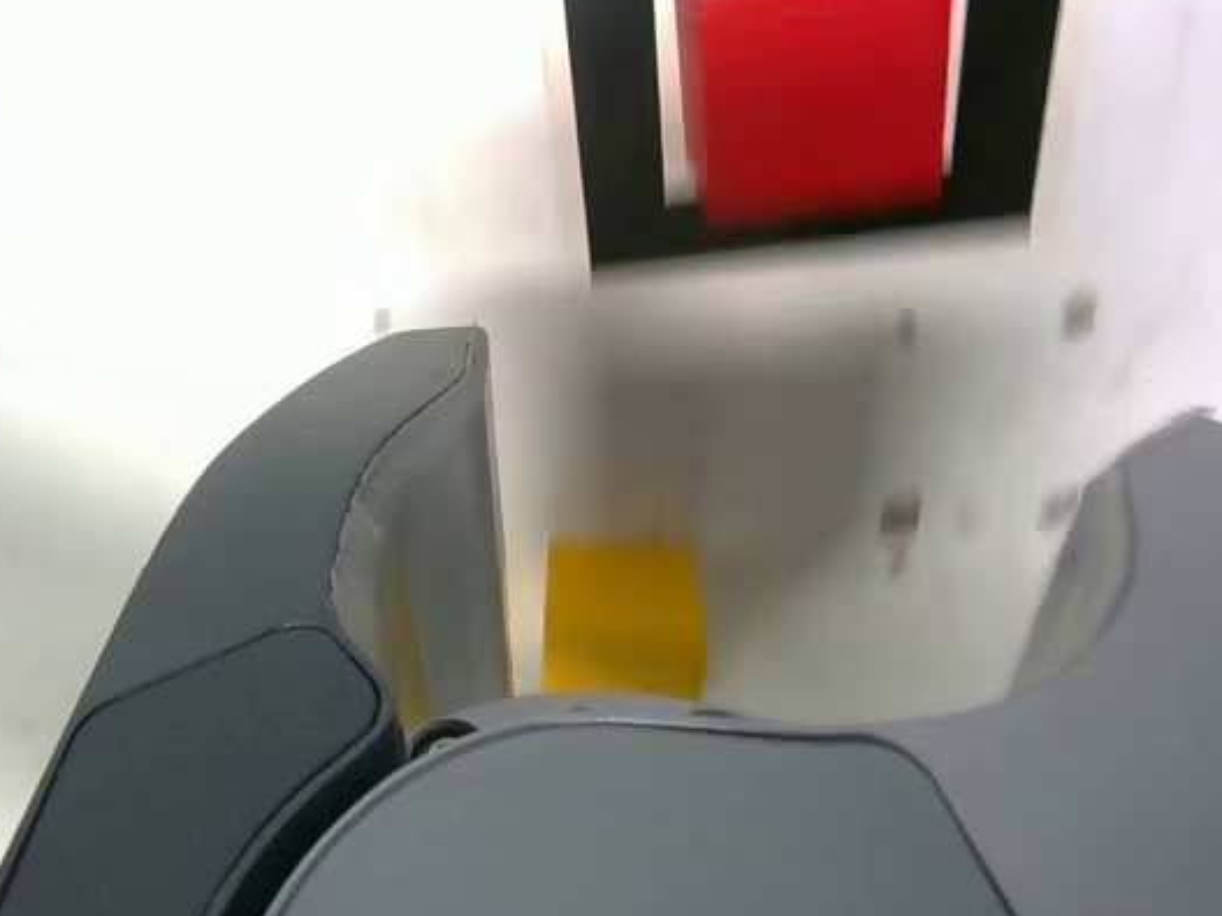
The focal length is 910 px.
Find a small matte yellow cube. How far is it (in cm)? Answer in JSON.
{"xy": [627, 618], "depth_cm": 23.3}
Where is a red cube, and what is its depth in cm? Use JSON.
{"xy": [812, 38], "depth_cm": 15.5}
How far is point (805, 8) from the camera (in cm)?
15.2
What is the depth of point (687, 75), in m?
0.178
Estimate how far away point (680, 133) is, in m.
0.197
